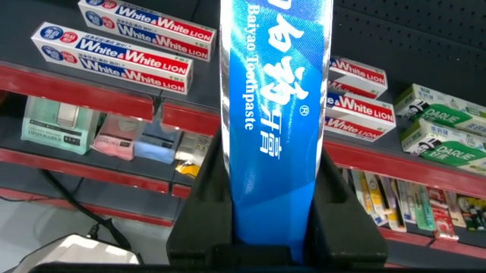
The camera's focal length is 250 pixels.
The real width of the white toothpaste boxes is roughly 5.4 centimetres.
The estimate for the length of the white toothpaste boxes is 21.9 centimetres.
